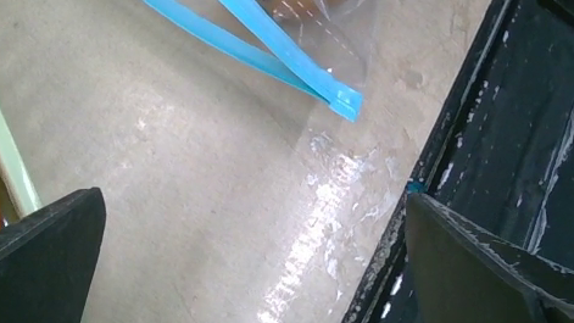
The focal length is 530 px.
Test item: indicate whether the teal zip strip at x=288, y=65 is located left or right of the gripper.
Right

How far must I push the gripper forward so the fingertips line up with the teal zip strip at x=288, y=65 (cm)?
9.7 centimeters

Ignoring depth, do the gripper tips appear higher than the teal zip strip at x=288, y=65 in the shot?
No

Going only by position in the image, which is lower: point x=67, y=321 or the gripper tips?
Point x=67, y=321

